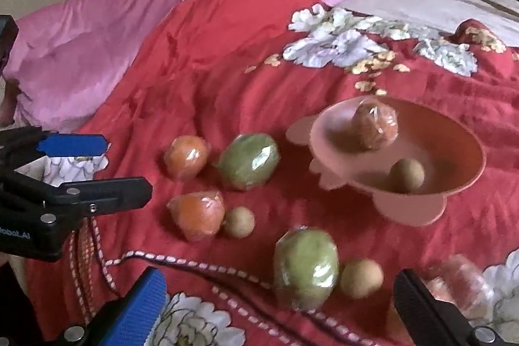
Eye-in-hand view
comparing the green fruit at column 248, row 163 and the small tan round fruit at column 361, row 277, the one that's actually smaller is the small tan round fruit.
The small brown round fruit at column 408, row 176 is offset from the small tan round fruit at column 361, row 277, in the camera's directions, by 4.5 cm to the right, 6.2 cm up and 3.6 cm forward.
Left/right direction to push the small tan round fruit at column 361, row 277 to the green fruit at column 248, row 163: left.
